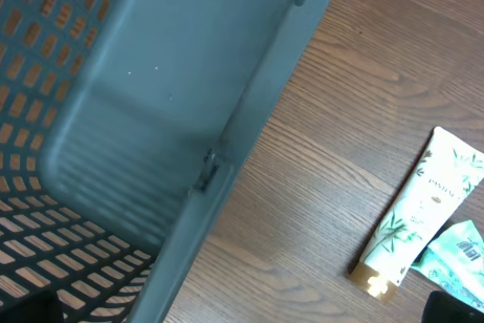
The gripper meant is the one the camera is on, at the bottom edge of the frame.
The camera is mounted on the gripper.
the basket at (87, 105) left-right relation to gripper: left
required lateral move for the tube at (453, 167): right
claw tip to the packet at (456, 263) distance: 37.8 cm
jaw tips to the basket forward along the approach axis: 39.6 cm
fingertip approach distance the tube: 29.2 cm
